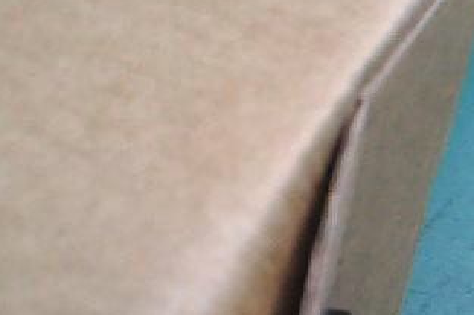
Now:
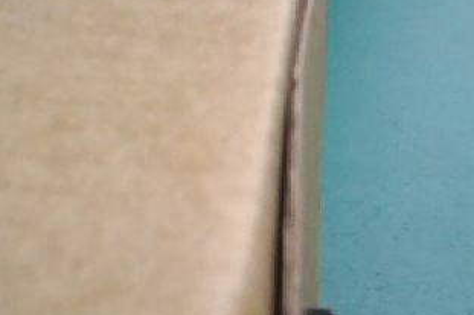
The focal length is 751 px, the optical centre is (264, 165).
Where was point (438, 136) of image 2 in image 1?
out of view
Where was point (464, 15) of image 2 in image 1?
out of view
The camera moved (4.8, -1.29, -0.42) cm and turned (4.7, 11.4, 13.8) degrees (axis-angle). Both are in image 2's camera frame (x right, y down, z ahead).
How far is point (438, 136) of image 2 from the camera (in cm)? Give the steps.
Match in image 1: out of view, so can't triangulate
Estimated depth ≈ 35.3 cm
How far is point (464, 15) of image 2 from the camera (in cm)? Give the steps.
Match in image 1: out of view, so can't triangulate
Estimated depth ≈ 40.8 cm
